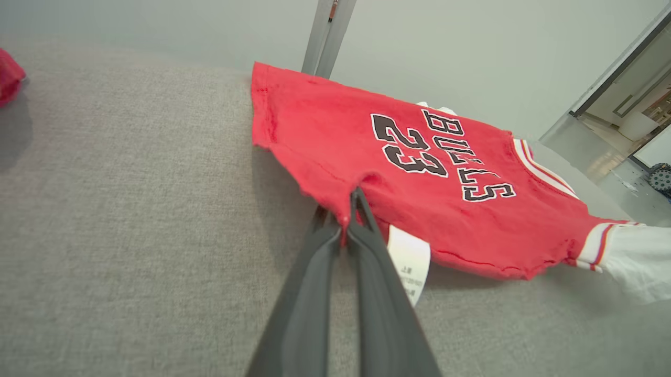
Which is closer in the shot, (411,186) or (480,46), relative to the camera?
(411,186)

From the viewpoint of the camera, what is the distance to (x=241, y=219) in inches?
6.52

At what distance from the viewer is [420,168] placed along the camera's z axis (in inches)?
10.82

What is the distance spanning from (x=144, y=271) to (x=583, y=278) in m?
0.374

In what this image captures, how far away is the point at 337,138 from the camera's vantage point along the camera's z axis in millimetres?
255

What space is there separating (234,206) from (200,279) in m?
0.051

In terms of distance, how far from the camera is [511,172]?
33.2cm

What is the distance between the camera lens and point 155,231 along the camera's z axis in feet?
0.468

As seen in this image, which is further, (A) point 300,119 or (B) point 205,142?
(A) point 300,119

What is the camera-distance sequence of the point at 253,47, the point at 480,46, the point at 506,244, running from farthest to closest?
the point at 480,46
the point at 253,47
the point at 506,244

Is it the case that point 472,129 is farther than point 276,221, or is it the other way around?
point 472,129

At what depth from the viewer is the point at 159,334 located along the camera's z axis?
0.113 m

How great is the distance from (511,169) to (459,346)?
10.49 inches

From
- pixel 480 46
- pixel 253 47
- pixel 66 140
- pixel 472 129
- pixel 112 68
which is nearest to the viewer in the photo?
pixel 66 140

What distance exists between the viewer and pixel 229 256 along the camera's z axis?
0.482 feet

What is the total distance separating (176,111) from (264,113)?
0.075m

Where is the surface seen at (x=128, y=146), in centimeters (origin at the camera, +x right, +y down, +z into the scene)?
(-14.5, -2.4, 17.5)

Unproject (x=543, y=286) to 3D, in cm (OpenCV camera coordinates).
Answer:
(18.6, 9.4, 22.0)

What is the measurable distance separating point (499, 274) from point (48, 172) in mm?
300

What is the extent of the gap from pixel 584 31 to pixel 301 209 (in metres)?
1.048

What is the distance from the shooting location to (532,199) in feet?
0.956

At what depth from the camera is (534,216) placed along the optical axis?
259 millimetres

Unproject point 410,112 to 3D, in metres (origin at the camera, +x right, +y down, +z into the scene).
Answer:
(0.102, -0.092, 0.345)
